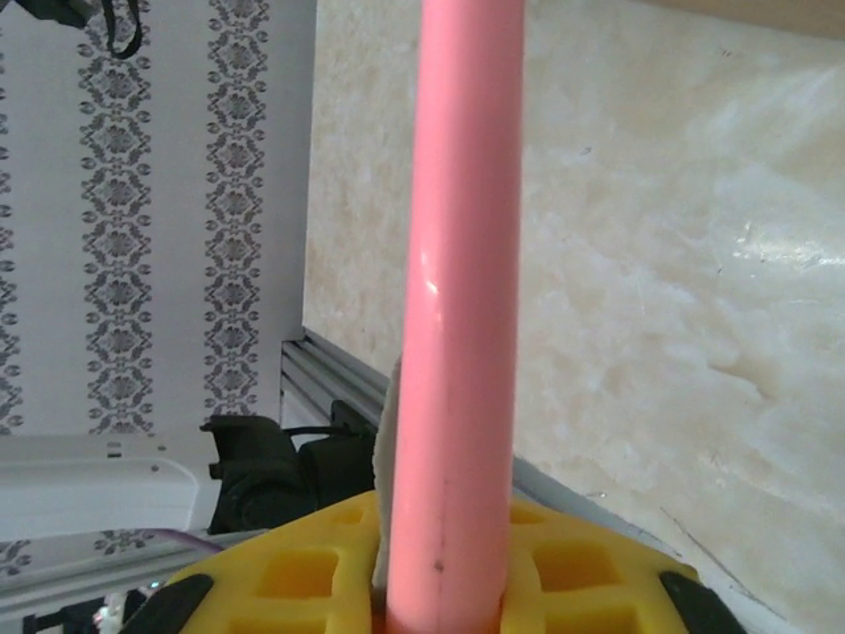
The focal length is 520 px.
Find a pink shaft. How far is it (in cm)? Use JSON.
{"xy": [458, 359], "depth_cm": 5.8}
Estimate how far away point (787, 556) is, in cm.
18.6
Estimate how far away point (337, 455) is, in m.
0.430
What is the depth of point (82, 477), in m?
0.324
